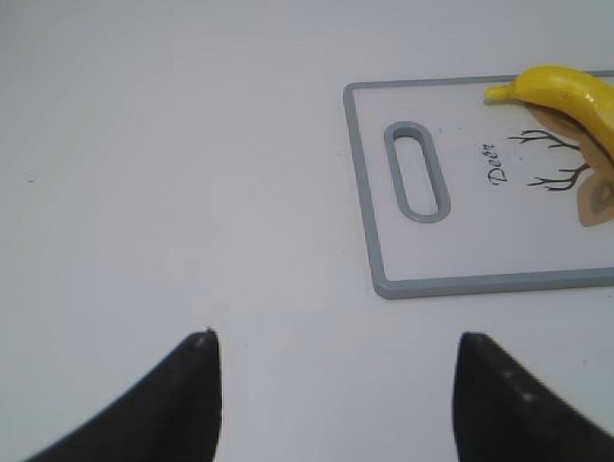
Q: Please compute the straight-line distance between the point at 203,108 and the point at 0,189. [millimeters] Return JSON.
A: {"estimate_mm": 175}
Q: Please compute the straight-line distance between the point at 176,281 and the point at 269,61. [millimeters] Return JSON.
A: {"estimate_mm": 263}
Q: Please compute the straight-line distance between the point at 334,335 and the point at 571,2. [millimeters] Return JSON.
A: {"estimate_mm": 486}
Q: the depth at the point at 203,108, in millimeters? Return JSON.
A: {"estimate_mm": 519}
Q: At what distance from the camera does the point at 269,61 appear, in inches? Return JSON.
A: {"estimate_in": 22.2}
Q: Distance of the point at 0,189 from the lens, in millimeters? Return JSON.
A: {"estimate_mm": 459}
